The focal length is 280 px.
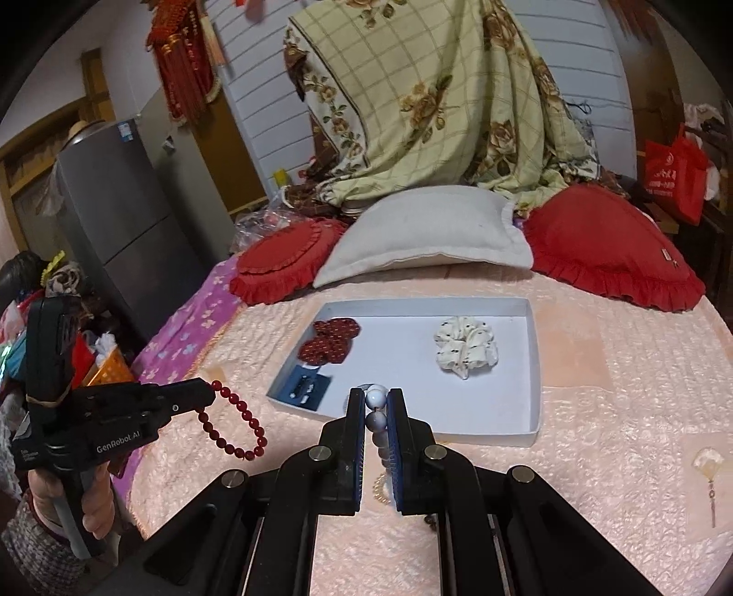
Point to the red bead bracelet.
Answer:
(236,427)

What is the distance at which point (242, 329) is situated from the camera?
0.57 m

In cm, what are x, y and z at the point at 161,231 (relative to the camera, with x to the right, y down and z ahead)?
(-112.5, -51.1, 116.7)

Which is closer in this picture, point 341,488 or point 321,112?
point 341,488

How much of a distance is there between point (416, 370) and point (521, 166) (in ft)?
2.75

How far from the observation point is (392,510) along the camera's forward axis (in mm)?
230

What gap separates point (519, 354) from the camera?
321 mm

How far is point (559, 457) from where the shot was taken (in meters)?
0.21

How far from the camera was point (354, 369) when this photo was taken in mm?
390

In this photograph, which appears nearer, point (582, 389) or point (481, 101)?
point (582, 389)

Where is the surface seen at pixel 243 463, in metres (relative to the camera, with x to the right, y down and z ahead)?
(-0.165, 0.181, 0.315)

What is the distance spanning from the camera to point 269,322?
1.842 feet

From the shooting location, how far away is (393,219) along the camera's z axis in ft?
1.68

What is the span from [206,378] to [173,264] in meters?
1.21

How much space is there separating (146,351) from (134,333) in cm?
68.7

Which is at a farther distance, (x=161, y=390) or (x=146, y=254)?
(x=146, y=254)

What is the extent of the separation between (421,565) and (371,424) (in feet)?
0.61

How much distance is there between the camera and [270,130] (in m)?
1.05
